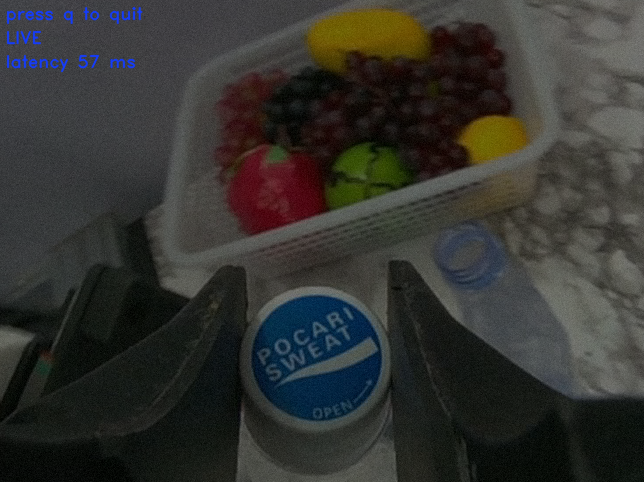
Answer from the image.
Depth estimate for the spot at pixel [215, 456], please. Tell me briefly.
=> About 108 millimeters.
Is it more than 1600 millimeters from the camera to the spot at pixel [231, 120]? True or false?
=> False
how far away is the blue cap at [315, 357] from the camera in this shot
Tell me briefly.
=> It's roughly 131 millimeters from the lens.
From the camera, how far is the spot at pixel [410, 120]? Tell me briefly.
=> Its depth is about 572 millimeters.
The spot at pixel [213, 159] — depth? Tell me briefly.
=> The spot at pixel [213, 159] sits about 702 millimeters away.
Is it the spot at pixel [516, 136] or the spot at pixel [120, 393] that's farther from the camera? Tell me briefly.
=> Farther: the spot at pixel [516, 136]
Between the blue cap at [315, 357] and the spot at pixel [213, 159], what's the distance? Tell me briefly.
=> Looks like 591 millimeters.
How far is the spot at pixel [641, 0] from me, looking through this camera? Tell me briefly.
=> 654 millimeters from the camera.
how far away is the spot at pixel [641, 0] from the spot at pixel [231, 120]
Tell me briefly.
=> Roughly 428 millimeters in a straight line.
